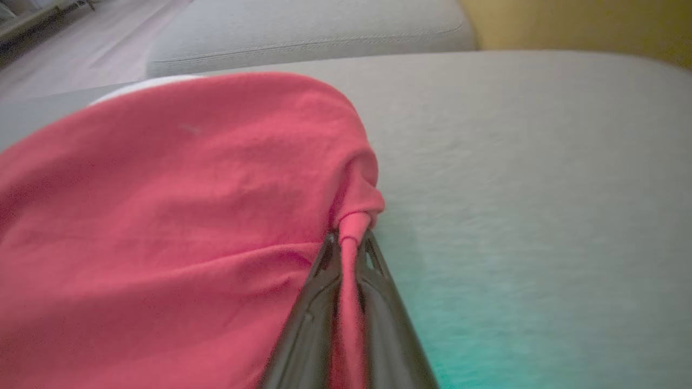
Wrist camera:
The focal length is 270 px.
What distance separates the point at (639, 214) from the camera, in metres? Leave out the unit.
0.130
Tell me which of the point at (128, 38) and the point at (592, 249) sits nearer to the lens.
point at (592, 249)
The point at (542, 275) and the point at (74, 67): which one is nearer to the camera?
point at (542, 275)
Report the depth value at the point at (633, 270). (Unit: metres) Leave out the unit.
0.113
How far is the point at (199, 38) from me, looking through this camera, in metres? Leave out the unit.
0.438
